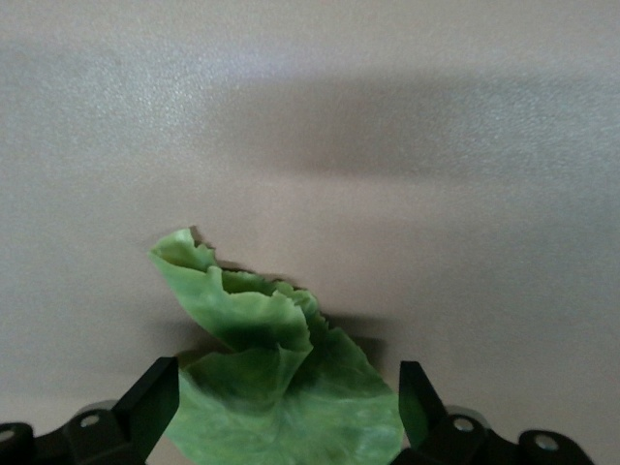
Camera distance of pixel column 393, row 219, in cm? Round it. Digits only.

14

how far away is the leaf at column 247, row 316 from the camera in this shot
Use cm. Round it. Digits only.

14

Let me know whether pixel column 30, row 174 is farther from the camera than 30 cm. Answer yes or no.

No.

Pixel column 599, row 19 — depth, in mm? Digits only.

119

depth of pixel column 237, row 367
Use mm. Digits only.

146

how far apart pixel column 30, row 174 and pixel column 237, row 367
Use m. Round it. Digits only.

0.10

